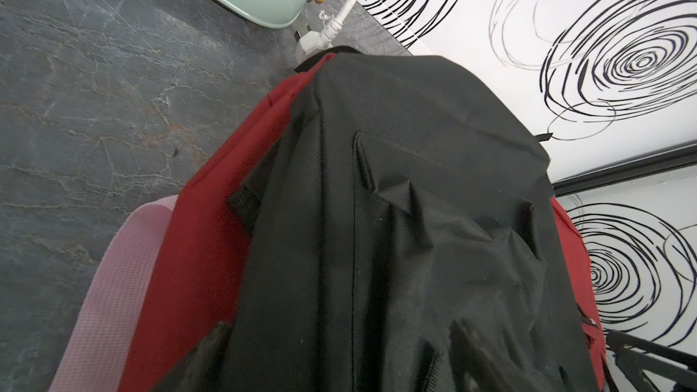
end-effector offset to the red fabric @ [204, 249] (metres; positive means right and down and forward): (-0.05, -0.01, 0.03)
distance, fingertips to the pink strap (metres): 0.13
